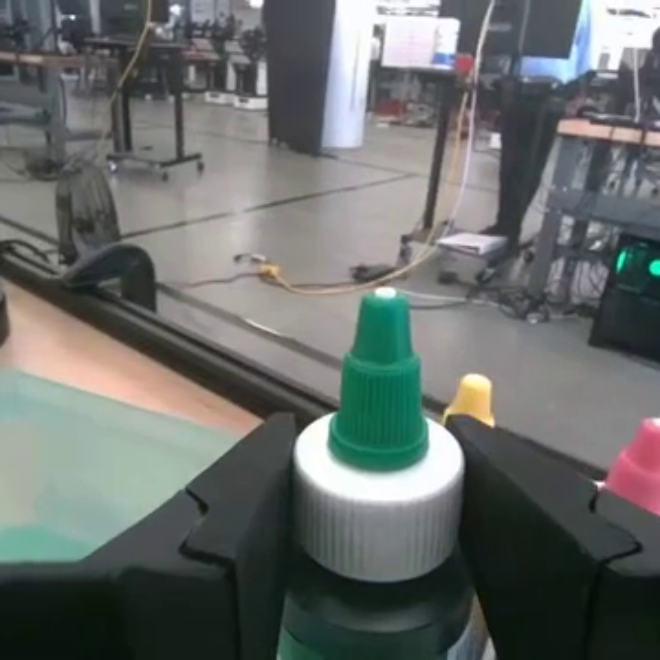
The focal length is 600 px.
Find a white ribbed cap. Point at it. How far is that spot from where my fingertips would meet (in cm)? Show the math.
Where the fingertips would meet: pixel (371, 435), depth ≈ 10.9 cm
White ribbed cap: pixel (374, 516), depth ≈ 8.3 cm
Forward = object depth - fingertip depth = 8.3 - 10.9 = -2.6 cm
Right of the fingertips ≈ -0.2 cm
Down from the fingertips ≈ 0.7 cm
Total distance = √(forward² + right² + down²) = √((-2.6)² + (-0.2)² + 0.7²) = 2.7 cm
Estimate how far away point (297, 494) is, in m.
0.089
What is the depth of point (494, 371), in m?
2.207
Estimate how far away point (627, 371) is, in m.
2.269
